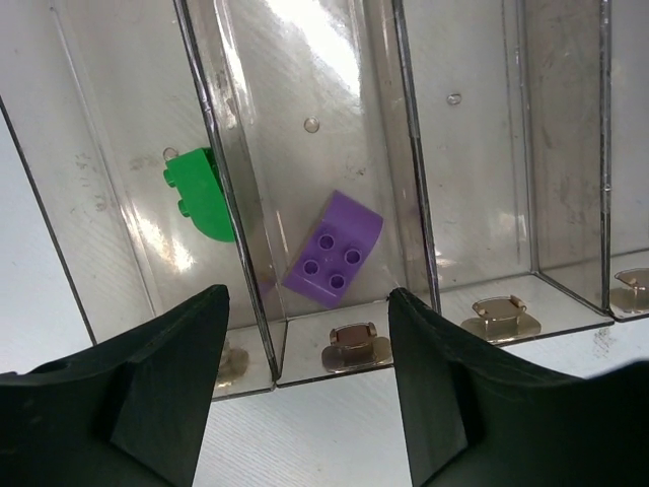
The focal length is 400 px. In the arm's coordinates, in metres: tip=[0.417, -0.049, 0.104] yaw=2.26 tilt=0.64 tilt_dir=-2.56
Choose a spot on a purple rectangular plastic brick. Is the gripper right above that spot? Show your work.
Purple rectangular plastic brick: at (343, 238)
Where the gripper would land: (300, 254)
Gap right in the image ≈ 0.022 m
Gap up in the image ≈ 0.008 m
Image right, in the arm's axes = (cos(yaw), sin(yaw)) = (cos(2.26), sin(2.26)) = (-0.636, 0.772)
Image up, in the arm's axes = (-sin(yaw), cos(yaw)) = (-0.772, -0.636)
Move = gap right × image right + gap up × image up = 0.022 × (-0.636, 0.772) + 0.008 × (-0.772, -0.636) = (-0.020, 0.012) m
Target = tip + move = (0.417, -0.049) + (-0.020, 0.012) = (0.397, -0.037) m
Distance to move = √((-0.020)² + 0.012²) = 0.023 m
Lined up (within 0.02 m)? 0.023 ≥ 0.02, so no
